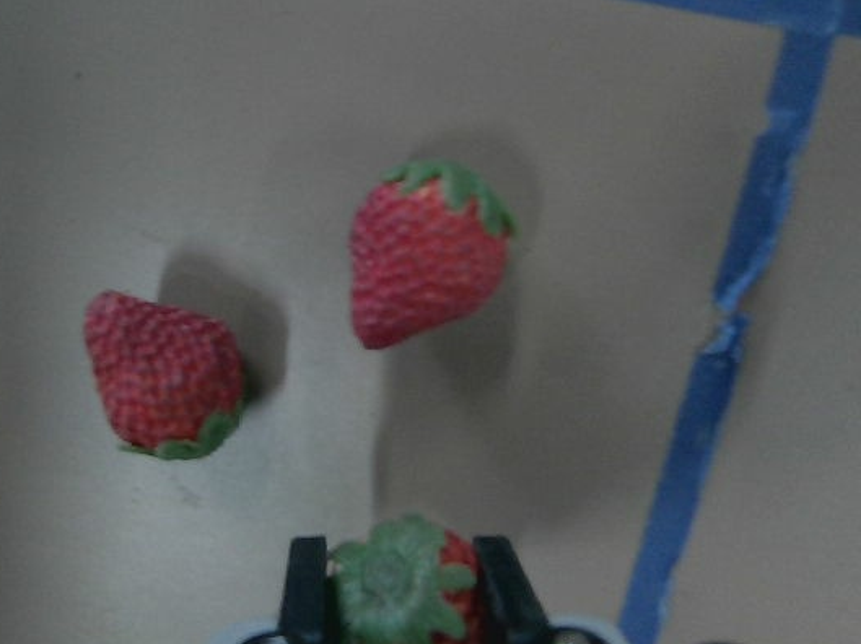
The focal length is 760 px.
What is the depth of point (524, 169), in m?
0.16
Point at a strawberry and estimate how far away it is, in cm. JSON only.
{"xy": [168, 366], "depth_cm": 14.9}
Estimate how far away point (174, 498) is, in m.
0.18
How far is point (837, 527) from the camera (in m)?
0.17
